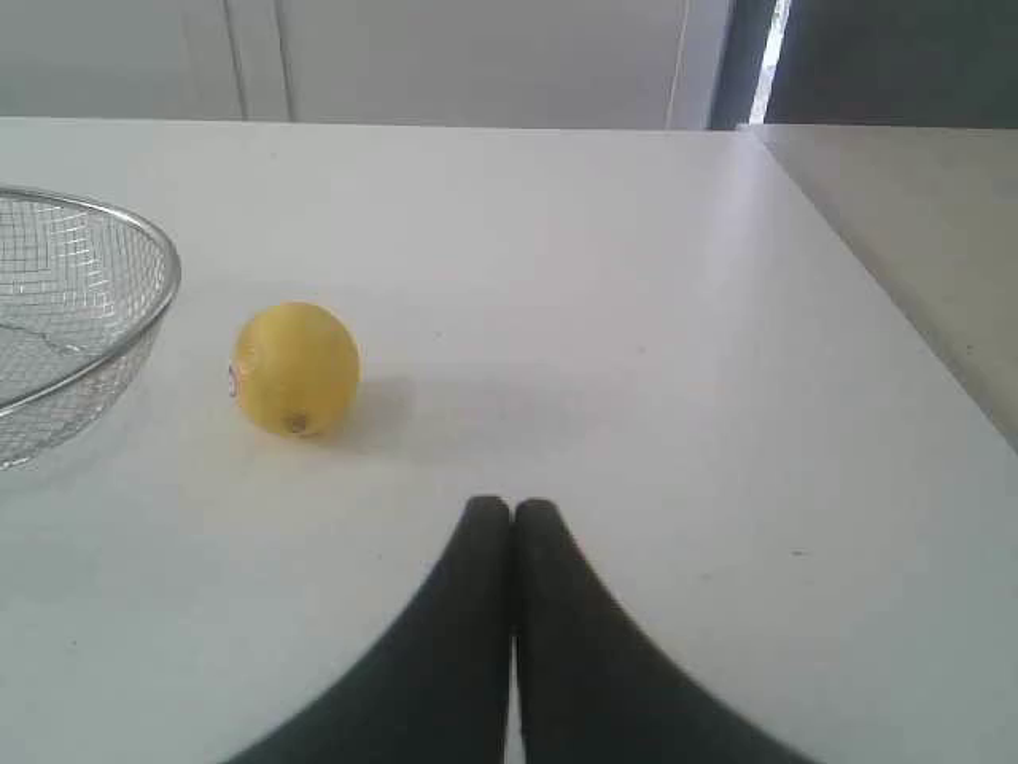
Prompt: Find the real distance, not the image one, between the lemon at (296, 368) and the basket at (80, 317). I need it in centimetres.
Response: 16.5 centimetres

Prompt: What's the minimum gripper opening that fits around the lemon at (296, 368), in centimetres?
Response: 5.6 centimetres

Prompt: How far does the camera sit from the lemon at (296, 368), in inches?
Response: 13.3 inches

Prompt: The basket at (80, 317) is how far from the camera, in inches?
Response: 16.7 inches

